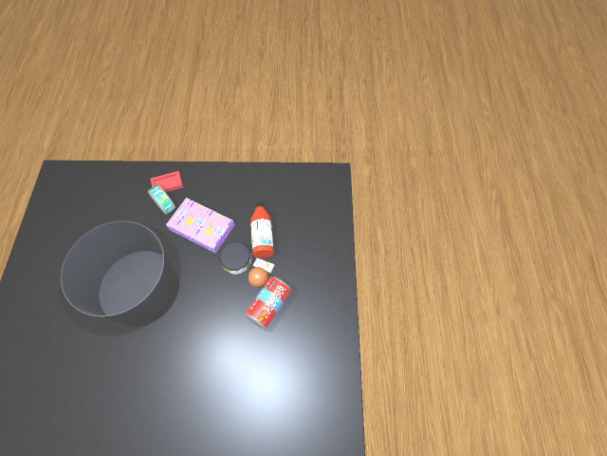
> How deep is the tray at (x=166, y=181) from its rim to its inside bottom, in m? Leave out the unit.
0.01
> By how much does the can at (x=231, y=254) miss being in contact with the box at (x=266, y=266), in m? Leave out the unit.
0.01
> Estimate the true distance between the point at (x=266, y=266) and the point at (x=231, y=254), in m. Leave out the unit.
0.10
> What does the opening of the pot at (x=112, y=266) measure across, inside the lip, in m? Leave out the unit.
0.23
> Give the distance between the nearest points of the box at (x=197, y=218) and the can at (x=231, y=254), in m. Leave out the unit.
0.02
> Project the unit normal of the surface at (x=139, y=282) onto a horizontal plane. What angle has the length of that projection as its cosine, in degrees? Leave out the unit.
90
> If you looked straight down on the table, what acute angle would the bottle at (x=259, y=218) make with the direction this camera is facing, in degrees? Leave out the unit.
7
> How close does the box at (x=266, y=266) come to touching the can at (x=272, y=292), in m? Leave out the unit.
0.03
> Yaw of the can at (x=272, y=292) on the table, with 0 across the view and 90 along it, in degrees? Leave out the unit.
57
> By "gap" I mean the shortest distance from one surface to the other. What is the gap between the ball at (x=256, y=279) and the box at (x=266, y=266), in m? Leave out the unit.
0.01
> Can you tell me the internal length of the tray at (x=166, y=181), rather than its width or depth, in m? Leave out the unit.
0.07
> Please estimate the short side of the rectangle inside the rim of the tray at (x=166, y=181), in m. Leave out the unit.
0.04
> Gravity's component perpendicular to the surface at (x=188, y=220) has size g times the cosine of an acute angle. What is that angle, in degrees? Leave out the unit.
0
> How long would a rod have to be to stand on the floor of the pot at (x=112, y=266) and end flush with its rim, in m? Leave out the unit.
0.16
